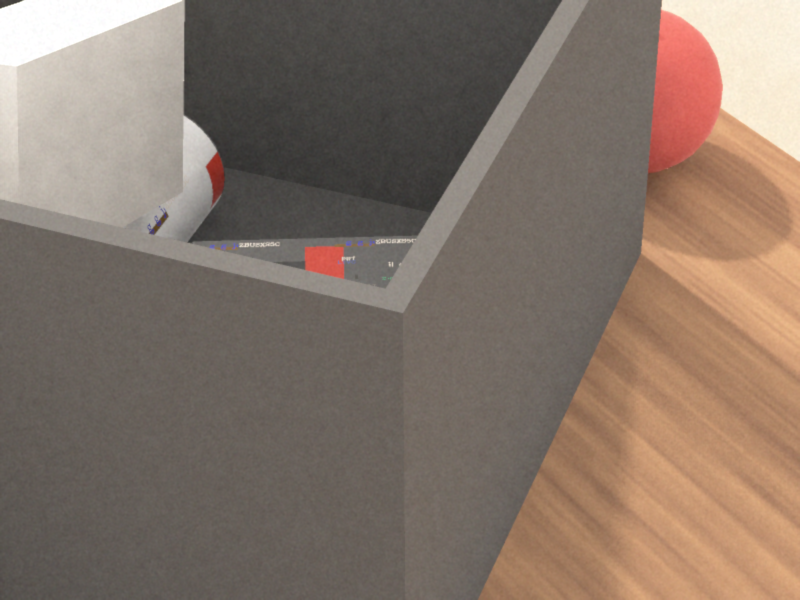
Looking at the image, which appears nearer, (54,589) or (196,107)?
(54,589)

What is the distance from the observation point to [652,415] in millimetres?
735

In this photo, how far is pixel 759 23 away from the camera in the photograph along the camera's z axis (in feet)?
3.614

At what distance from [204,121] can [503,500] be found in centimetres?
24.5

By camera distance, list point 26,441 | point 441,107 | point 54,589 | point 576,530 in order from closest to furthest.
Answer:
1. point 26,441
2. point 54,589
3. point 576,530
4. point 441,107

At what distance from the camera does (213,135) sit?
2.761 ft

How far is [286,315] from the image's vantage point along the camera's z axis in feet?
1.732

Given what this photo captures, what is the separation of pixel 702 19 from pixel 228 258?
662 millimetres

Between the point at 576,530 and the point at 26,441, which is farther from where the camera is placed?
the point at 576,530

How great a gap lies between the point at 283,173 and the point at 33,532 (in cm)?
25.8

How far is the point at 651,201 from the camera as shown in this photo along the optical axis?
2.738ft

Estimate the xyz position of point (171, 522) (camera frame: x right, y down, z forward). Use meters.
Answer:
(-0.066, 0.064, 0.595)

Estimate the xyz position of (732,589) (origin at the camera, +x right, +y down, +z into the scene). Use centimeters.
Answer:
(10.8, 9.4, 67.0)

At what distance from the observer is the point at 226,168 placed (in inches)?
33.44

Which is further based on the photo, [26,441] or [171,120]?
[171,120]

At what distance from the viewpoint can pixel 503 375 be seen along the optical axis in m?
0.631

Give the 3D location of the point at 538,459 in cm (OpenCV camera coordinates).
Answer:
(4.7, 5.5, 70.9)

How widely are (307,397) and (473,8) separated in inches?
10.16

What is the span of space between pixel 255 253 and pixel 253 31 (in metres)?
0.096

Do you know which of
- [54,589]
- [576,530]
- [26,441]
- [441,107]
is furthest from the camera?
[441,107]

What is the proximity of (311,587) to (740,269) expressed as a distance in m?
0.278

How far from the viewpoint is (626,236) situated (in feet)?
2.531

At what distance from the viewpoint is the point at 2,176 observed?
631 mm
